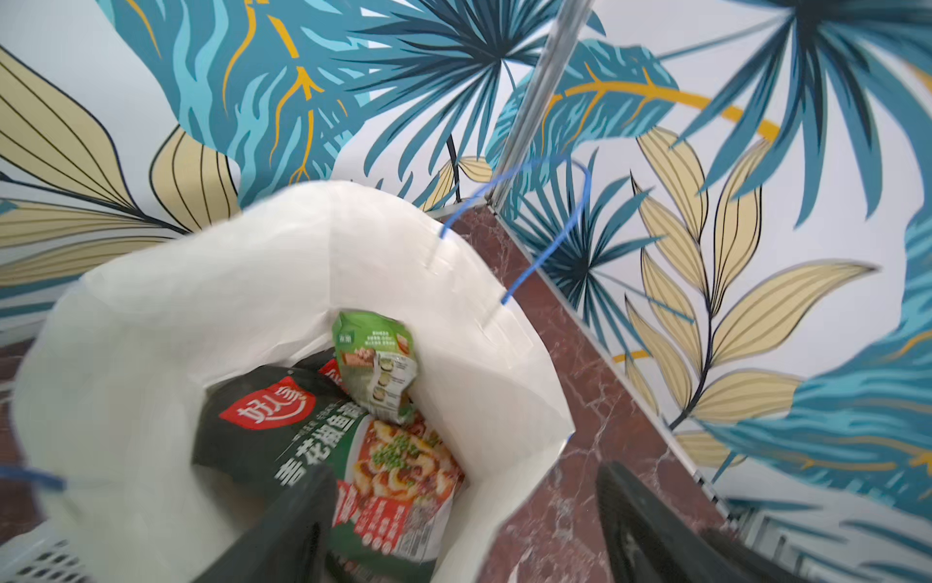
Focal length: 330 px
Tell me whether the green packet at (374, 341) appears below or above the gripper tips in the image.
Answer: above
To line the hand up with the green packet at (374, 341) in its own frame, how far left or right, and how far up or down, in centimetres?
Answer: left 10.8, then down 13.6
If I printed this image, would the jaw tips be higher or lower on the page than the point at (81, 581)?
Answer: higher
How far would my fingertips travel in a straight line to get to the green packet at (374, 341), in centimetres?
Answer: 30.9
